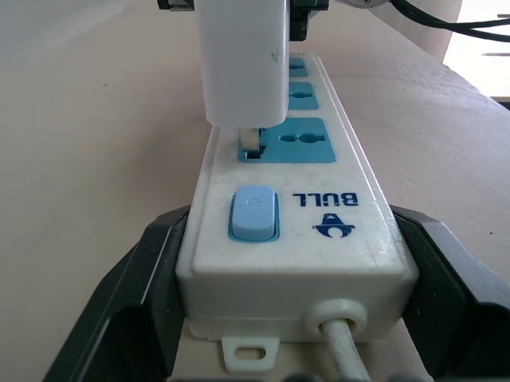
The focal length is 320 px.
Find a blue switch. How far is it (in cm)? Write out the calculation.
Location: (253, 223)
Edge pixels: (232, 213), (276, 213)
Apparent size = 276 - 232 = 44 px
Actual size ≈ 1.1 cm
Depth = focal length × actual size / apparent size = 320 × 1.1 / 44 = 8.0 cm
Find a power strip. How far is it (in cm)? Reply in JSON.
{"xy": [339, 262], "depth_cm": 7.4}
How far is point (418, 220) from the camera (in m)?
0.080
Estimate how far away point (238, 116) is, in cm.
8.7
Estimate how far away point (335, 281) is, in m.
0.073
